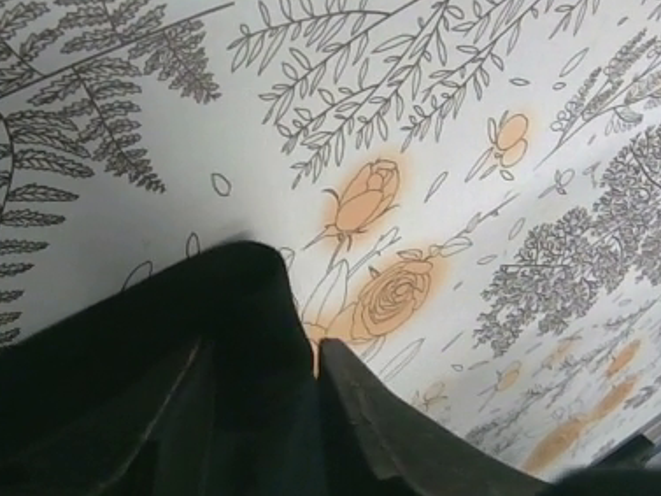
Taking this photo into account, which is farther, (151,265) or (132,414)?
(151,265)

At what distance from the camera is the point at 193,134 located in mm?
120

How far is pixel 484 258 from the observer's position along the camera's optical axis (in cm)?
20.3

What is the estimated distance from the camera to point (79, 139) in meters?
0.108

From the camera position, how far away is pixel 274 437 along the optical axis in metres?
0.176

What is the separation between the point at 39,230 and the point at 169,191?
0.95 inches

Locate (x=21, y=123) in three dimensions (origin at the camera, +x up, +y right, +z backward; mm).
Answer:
(19, -47, -101)

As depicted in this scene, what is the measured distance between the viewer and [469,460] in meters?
0.081

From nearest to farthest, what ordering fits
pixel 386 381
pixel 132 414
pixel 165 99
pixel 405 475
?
1. pixel 405 475
2. pixel 132 414
3. pixel 165 99
4. pixel 386 381

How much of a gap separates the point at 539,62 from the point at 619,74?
0.117ft

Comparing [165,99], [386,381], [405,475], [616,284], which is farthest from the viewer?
[616,284]

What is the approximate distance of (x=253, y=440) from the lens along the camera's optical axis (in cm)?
17.2

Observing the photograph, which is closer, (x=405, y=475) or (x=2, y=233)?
(x=405, y=475)

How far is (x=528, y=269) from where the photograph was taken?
22.2 centimetres

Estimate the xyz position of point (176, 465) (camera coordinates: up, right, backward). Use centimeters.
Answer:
(-3.0, -2.1, -9.2)

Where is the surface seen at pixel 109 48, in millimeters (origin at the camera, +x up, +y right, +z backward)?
(30, -34, -103)

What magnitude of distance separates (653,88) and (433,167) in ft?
0.264

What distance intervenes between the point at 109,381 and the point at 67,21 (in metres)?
0.072

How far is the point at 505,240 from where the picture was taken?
20.4 cm

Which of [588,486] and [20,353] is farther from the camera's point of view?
[20,353]

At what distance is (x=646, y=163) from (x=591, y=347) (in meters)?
0.097

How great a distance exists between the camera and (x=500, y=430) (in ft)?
0.961

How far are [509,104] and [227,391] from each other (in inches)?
3.74
